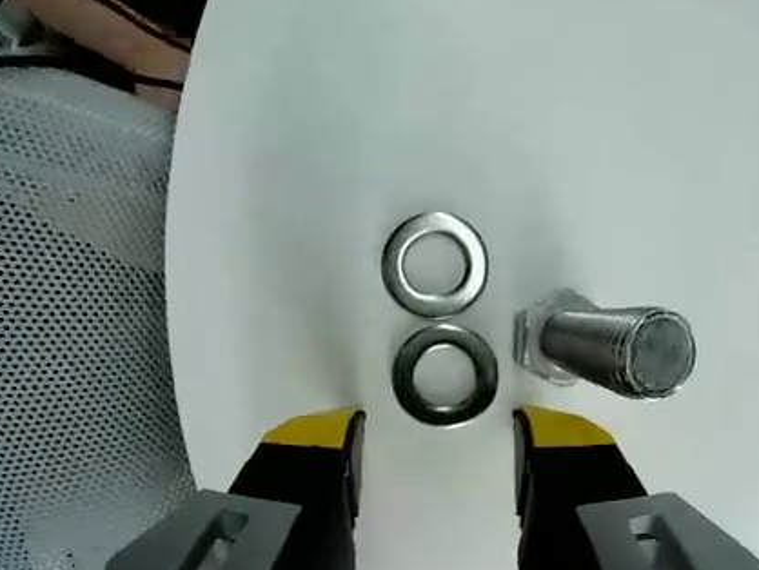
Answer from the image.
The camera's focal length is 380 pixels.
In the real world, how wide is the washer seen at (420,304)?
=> 3.7 centimetres
